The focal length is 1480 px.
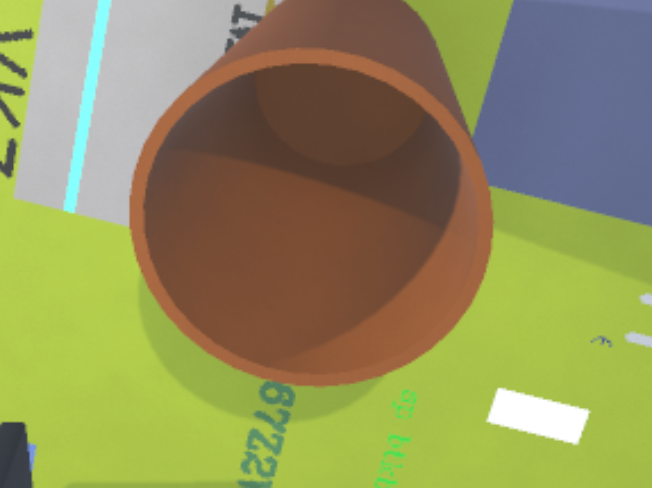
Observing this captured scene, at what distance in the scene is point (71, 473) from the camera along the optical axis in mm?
452

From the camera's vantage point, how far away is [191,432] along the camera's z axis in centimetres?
44.3

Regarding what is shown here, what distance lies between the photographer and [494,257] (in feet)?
1.354

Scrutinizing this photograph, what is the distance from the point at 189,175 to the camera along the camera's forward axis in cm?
33.6
